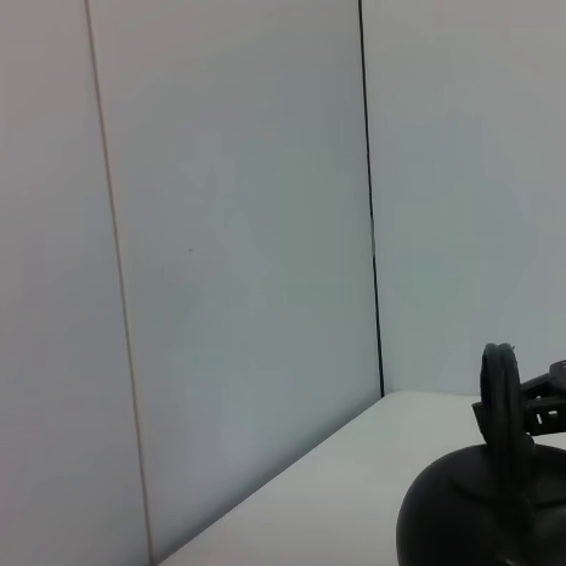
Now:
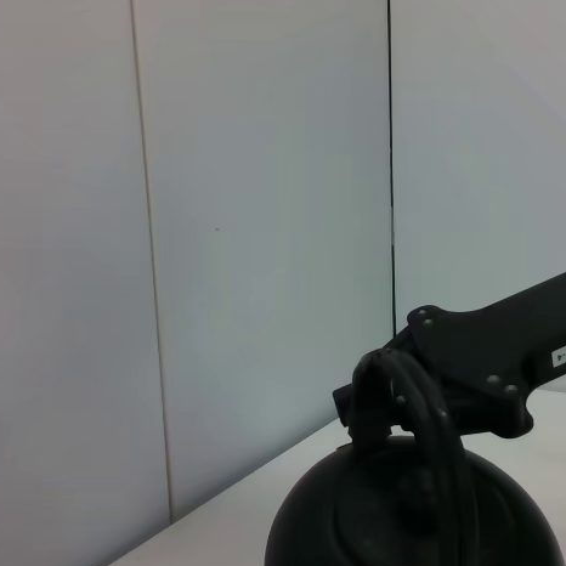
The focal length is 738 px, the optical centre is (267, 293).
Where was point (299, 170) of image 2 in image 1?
[276, 185]
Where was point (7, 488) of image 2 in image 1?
out of view
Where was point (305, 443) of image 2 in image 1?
[291, 471]
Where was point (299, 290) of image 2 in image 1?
[280, 310]
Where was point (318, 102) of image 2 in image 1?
[294, 114]
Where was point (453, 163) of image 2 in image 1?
[434, 172]
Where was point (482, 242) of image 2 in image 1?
[467, 252]
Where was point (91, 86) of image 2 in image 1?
[50, 106]
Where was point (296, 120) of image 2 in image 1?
[272, 134]
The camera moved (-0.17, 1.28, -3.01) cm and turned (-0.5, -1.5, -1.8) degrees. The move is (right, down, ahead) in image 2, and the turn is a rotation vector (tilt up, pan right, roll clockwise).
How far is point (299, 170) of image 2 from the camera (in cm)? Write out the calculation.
Match in image 1: (276, 185)
Lens distortion: small
Without the rotation = (276, 185) rotated by (0.5, 1.5, 1.8) degrees = (299, 179)
Disparity in y = 179 - 170 = 9 px, too small to triangulate
Depth ~ 67.2 cm
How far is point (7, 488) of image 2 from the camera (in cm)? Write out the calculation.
Match in image 1: out of view, so can't triangulate
Depth ~ 44.0 cm
